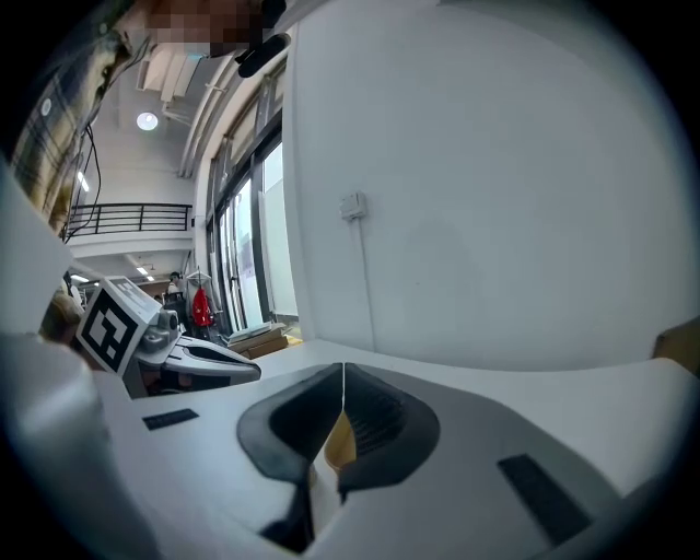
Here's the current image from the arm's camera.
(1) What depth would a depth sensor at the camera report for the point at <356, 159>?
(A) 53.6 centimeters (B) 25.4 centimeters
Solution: (A) 53.6 centimeters
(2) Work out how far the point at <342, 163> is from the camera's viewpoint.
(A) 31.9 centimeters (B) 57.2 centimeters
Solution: (B) 57.2 centimeters
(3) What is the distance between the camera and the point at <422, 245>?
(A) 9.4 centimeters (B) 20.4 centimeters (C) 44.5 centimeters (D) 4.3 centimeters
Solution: (C) 44.5 centimeters
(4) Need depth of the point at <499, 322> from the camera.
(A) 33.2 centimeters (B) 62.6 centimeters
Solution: (A) 33.2 centimeters
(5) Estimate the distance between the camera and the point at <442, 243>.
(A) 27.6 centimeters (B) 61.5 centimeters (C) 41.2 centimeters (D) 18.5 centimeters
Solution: (C) 41.2 centimeters
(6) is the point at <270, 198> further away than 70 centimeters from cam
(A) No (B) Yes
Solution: (B) Yes
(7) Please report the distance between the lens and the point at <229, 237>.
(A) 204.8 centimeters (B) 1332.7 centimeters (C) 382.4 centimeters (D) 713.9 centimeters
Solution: (A) 204.8 centimeters
